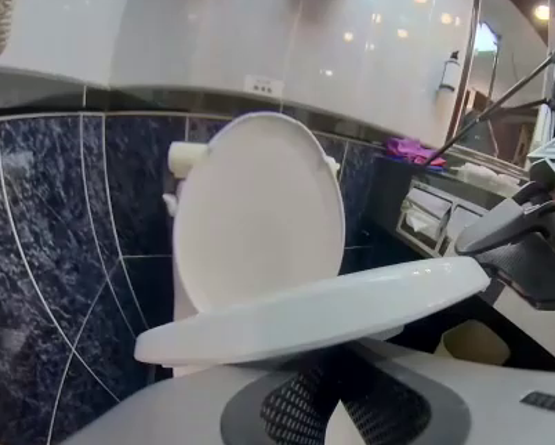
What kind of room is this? A tiled bathroom
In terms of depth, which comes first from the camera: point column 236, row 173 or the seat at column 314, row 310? The seat at column 314, row 310.
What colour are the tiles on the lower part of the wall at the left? They are dark blue with pale lines between them.
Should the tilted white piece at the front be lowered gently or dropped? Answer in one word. Gently
